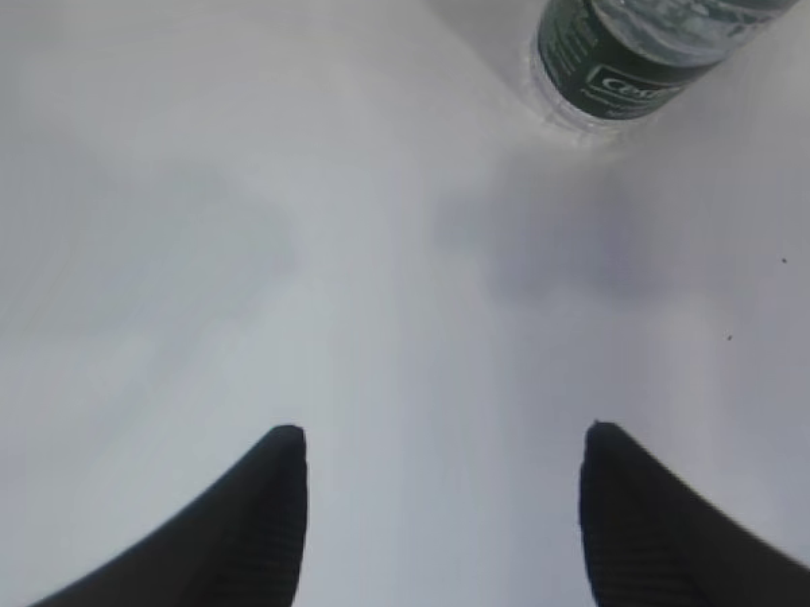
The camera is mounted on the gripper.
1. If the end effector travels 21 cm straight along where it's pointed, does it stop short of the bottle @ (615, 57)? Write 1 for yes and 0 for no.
0
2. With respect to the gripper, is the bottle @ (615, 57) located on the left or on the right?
Right
